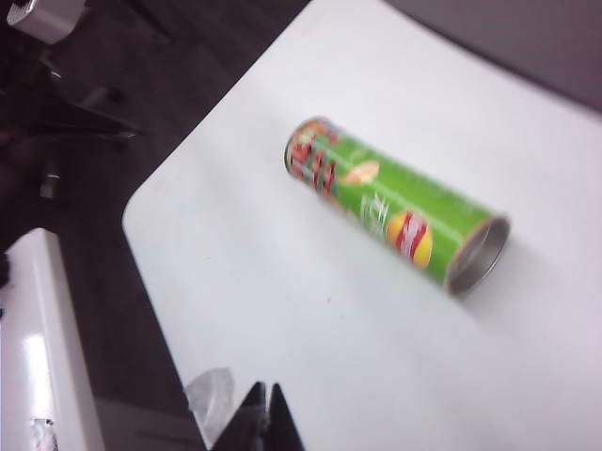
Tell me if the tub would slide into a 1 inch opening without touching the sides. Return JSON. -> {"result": false}
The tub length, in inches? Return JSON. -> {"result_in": 8.5}
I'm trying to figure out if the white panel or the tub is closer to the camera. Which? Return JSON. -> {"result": "tub"}
